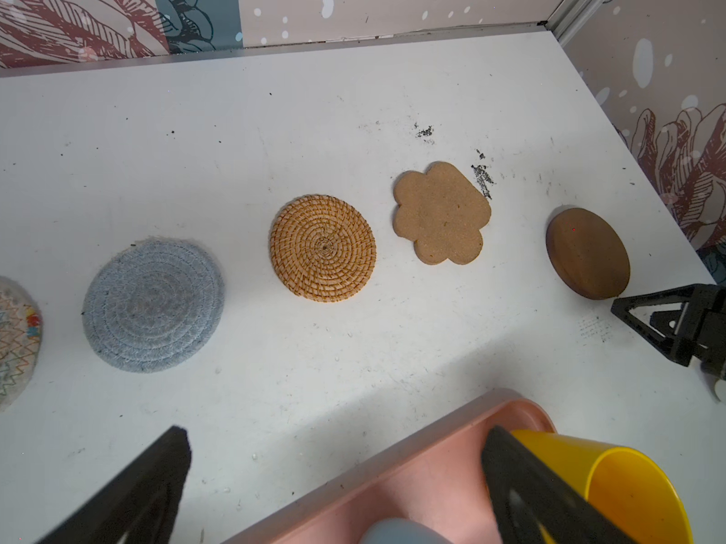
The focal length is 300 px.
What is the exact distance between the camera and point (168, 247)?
256 millimetres

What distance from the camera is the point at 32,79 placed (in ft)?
0.871

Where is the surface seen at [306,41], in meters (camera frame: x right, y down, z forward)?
(-0.080, -0.296, 0.407)

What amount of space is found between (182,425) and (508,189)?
0.429 meters

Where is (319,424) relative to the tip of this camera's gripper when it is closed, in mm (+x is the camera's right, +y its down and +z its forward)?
(-29, 73, 164)

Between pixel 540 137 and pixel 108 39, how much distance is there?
0.554m

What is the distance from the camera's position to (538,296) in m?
0.373

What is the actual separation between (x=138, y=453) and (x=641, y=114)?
2.577ft

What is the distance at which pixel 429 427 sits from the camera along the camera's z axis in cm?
28.9

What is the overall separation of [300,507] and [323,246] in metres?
0.207

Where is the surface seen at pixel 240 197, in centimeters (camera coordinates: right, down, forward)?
(-12.4, -7.0, 29.6)

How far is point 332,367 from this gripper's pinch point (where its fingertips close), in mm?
185

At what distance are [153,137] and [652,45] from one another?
710mm

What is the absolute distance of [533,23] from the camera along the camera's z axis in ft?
1.908

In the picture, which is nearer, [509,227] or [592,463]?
[592,463]

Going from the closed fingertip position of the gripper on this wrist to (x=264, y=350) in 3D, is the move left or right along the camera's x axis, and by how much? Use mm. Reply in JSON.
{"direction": "left", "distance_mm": 78}

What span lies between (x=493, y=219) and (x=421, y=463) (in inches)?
10.46

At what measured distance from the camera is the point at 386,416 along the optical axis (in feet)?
0.917

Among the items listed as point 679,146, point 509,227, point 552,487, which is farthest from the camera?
point 679,146

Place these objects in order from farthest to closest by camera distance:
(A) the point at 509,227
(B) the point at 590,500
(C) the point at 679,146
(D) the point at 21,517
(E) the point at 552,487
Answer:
(C) the point at 679,146, (A) the point at 509,227, (B) the point at 590,500, (D) the point at 21,517, (E) the point at 552,487

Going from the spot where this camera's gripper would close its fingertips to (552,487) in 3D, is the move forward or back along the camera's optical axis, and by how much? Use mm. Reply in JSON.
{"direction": "back", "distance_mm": 21}

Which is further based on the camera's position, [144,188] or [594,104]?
[594,104]

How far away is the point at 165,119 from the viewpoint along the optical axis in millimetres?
296

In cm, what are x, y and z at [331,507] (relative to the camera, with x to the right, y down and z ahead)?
(-2.6, 17.0, 23.8)

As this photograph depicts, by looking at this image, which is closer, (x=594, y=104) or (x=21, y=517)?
(x=21, y=517)

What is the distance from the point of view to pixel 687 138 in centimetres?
50.1

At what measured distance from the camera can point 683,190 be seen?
525 millimetres
